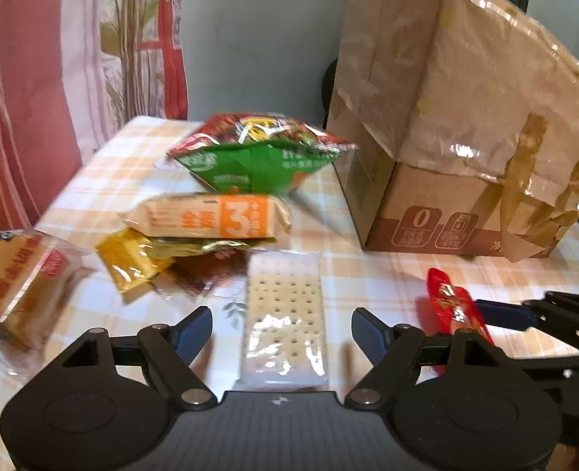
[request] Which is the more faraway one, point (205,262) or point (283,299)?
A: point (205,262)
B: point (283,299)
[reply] A
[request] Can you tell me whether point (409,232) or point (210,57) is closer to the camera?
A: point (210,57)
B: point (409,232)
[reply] B
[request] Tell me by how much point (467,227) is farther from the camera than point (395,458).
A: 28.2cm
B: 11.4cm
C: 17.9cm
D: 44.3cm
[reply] C
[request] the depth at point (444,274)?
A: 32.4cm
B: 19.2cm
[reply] B
